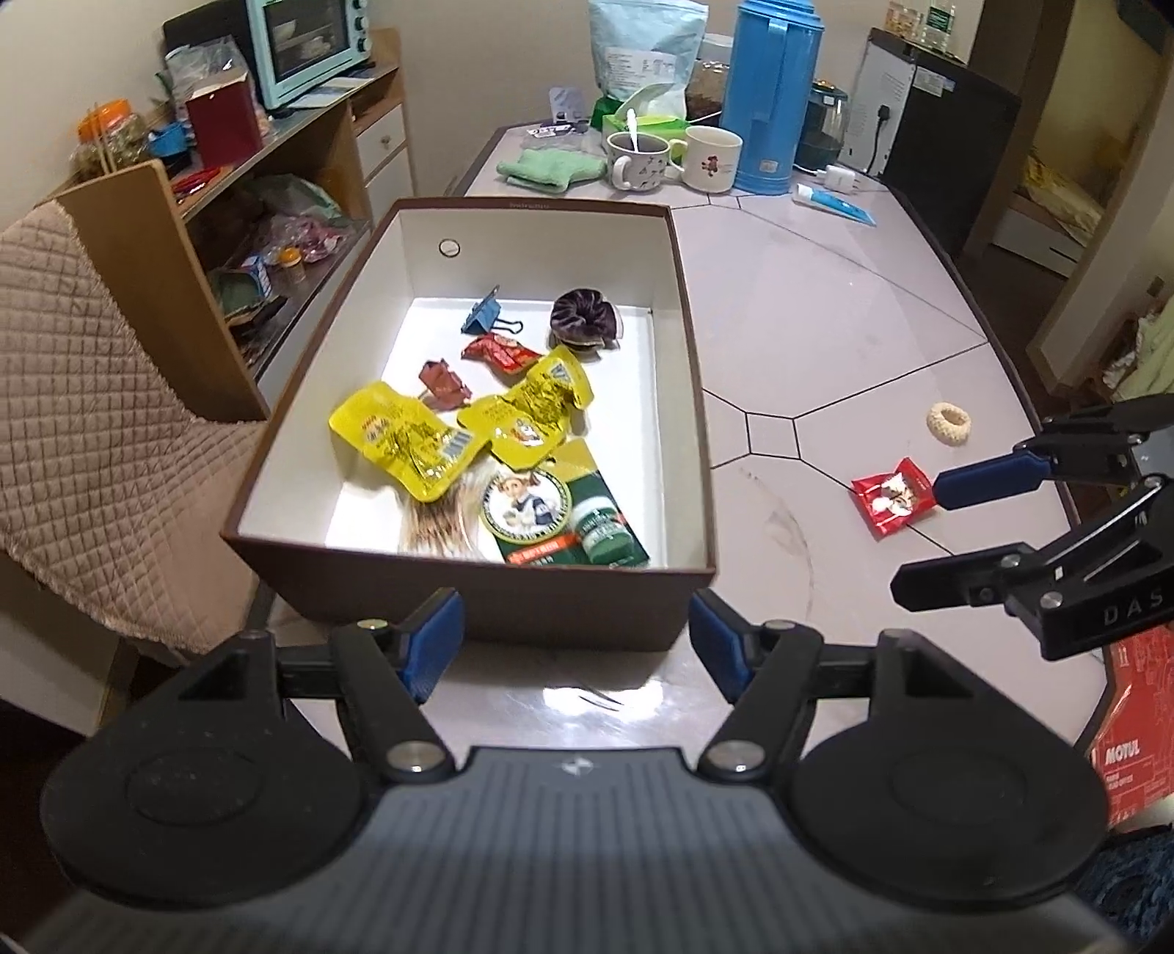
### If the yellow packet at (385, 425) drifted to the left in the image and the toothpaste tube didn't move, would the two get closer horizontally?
No

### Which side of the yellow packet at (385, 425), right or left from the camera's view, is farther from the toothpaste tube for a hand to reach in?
Left

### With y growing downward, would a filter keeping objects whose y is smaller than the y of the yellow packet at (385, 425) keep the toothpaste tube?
Yes

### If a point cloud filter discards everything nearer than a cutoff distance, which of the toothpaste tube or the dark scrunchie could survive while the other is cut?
The toothpaste tube

